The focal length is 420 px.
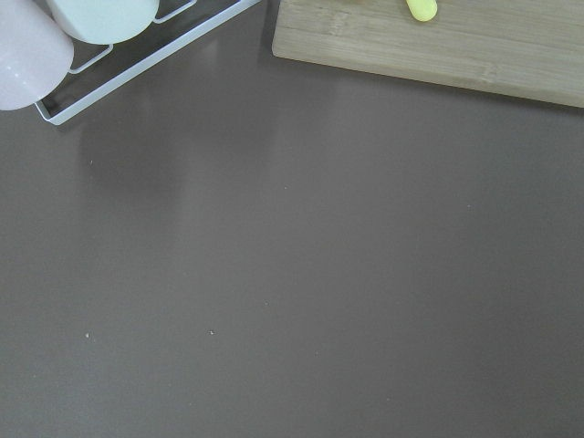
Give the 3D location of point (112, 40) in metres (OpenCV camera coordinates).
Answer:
(-0.127, -0.128, 0.300)

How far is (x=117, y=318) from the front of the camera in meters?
0.373

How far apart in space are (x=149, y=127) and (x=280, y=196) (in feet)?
0.441

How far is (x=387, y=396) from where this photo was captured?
0.360 metres

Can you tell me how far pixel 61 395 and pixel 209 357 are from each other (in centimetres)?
13.5

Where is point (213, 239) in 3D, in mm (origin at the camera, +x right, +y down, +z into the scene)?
(-69, 16, 374)

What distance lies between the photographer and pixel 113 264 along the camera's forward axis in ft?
1.233

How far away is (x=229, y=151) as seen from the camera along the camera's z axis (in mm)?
378

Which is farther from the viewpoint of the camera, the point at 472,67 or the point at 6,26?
the point at 472,67

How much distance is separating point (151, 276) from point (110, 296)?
0.040 m

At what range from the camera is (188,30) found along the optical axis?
38.3 centimetres

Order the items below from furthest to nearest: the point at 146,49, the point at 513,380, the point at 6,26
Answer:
1. the point at 146,49
2. the point at 513,380
3. the point at 6,26

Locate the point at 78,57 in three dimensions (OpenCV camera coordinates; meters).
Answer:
(-0.194, -0.149, 0.383)

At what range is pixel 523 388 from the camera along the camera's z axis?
0.357 metres

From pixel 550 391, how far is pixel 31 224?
47.4 centimetres

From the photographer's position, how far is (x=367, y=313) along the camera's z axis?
0.365m

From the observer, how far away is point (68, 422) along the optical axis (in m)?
0.369

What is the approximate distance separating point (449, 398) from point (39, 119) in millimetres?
438

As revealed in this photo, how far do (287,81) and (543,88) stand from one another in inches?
8.59

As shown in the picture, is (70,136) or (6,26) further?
(70,136)

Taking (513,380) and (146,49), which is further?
(146,49)

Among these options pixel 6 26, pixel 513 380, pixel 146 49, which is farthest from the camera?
pixel 146 49

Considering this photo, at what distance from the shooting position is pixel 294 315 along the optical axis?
1.205ft
